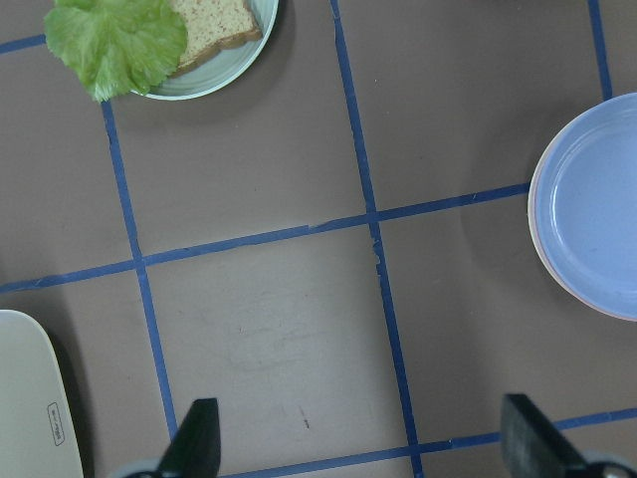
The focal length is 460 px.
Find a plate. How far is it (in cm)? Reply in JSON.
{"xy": [582, 196], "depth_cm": 44.0}
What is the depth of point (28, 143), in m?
0.47
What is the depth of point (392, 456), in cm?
47.0
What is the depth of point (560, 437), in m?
0.12
